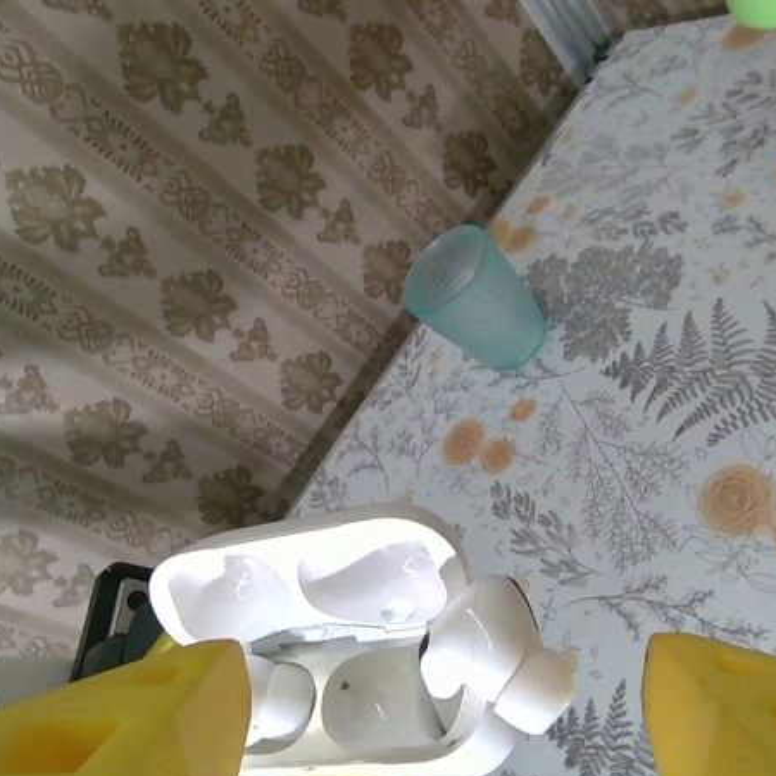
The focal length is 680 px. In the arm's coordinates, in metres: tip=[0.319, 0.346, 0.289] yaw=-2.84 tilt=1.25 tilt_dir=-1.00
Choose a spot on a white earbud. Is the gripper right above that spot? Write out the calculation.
White earbud: pixel (506, 654)
Where the gripper would land: (492, 690)
Gap right in the picture: about 0.003 m
Gap up in the picture: about 0.004 m
Picture right, in the arm's axes = (cos(yaw), sin(yaw)) = (cos(-2.84), sin(-2.84)) = (-0.955, -0.297)
Picture up, in the arm's axes = (-sin(yaw), cos(yaw)) = (0.297, -0.955)
Move = gap right * picture right + gap up * picture up = 0.003 * (-0.955, -0.297) + 0.004 * (0.297, -0.955) = (-0.002, -0.005) m
Goal = tip + move = (0.319, 0.346) + (-0.002, -0.005) = (0.317, 0.341) m
Distance to move = sqrt((-0.002)^2 + (-0.005)^2) = 0.005 m
Lined up (within 0.02 m)? 0.005 < 0.02, so yes
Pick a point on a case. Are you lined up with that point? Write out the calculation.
Case: pixel (345, 666)
Where the gripper would land: (492, 690)
Gap right in the picture: about -0.026 m
Gap up in the picture: about 0.008 m
Picture right, in the arm's axes = (cos(yaw), sin(yaw)) = (cos(-2.84), sin(-2.84)) = (-0.955, -0.297)
Picture up, in the arm's axes = (-sin(yaw), cos(yaw)) = (0.297, -0.955)
Move = gap right * picture right + gap up * picture up = -0.026 * (-0.955, -0.297) + 0.008 * (0.297, -0.955) = (0.027, 0.000) m
Goal = tip + move = (0.319, 0.346) + (0.027, 0.000) = (0.346, 0.346) m
Distance to move = sqrt(0.027^2 + 0.000^2) = 0.027 m
Lined up (within 0.02 m)? 0.027 >= 0.02, so no
